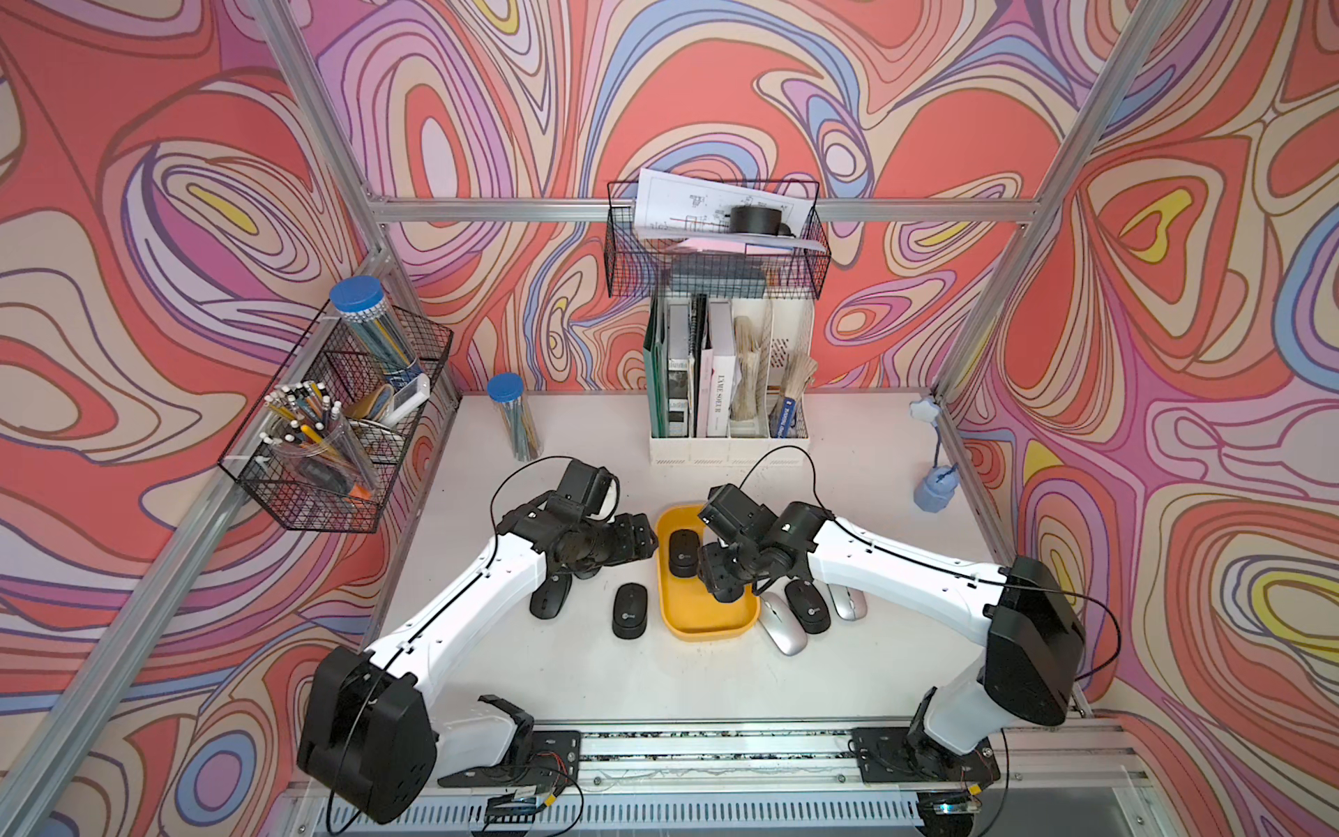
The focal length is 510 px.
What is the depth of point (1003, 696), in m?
0.470
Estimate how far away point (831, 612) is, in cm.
88.5
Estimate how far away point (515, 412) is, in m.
0.993
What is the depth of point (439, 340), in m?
0.877
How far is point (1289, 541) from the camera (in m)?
0.558
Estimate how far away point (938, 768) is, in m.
0.649
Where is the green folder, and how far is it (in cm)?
(656, 352), 88.3 cm
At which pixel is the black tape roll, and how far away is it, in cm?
(744, 220), 84.0 cm
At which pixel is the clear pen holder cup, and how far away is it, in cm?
(303, 420), 60.9 cm
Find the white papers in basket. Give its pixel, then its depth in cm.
(665, 203), 86.9 cm
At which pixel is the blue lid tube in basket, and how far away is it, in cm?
(361, 303), 70.6 cm
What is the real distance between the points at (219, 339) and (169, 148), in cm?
20.7
